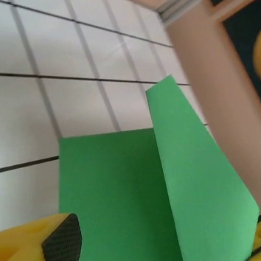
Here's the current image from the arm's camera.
| the spot at [194, 198] distance from lens (millimetres) | 162 |
| more distant: the spot at [188, 50] or the spot at [194, 113] | spot at [188, 50] |
| camera-to-spot at [41, 53] distance (millimetres) | 373 |
| sensor-to-spot at [243, 65] distance (millimetres) | 665 |
| depth to the spot at [181, 187] (millimetres) | 162 |
| the spot at [247, 81] distance to camera (millimetres) | 663 |
